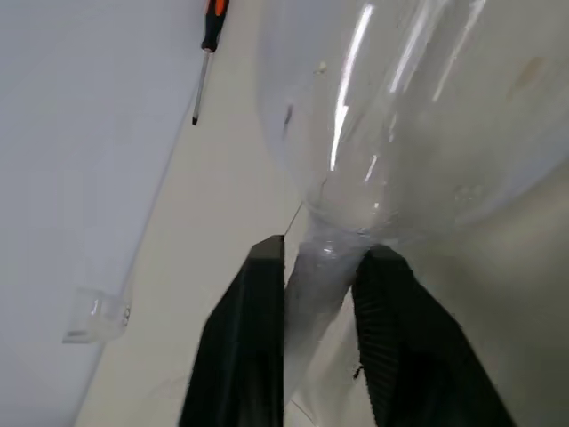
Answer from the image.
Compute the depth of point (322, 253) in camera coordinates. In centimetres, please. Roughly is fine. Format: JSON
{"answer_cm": 8}

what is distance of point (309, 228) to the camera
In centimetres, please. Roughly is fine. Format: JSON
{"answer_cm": 8}

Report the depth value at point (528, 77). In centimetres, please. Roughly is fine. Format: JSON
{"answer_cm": 13}

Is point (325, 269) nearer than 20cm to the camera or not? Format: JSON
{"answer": true}

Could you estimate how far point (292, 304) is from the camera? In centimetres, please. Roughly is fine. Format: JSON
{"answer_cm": 9}

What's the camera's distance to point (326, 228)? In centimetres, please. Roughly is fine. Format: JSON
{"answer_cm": 8}

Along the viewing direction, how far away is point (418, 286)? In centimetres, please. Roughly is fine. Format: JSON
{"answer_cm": 7}

